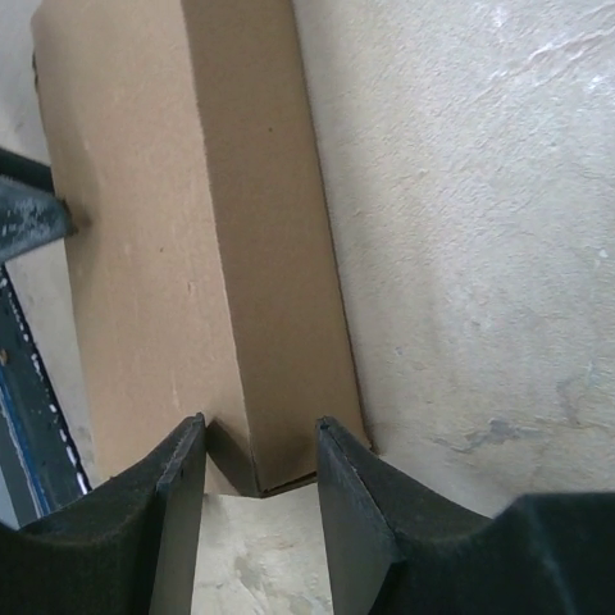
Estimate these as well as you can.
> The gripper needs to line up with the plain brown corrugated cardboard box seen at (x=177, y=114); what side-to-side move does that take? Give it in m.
0.023 m left, more or less.
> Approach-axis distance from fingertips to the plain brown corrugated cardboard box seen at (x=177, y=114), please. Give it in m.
That'd be 0.062 m.
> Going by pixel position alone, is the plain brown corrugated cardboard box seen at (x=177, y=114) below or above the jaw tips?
In the photo, the plain brown corrugated cardboard box seen at (x=177, y=114) is above the jaw tips.
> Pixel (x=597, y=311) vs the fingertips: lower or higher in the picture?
In the picture, pixel (x=597, y=311) appears higher than the fingertips.
